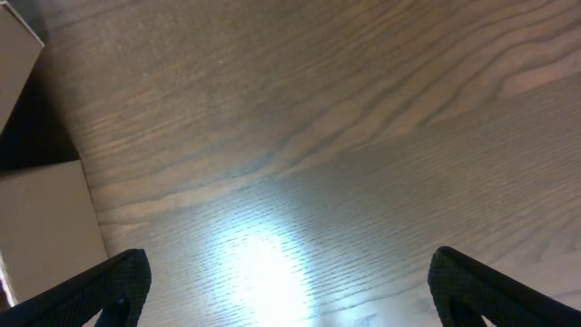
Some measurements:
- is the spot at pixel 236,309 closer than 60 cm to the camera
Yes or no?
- Yes.
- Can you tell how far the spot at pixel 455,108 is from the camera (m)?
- Approx. 0.278 m.
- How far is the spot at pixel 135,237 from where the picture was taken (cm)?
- Approx. 30.3 cm.
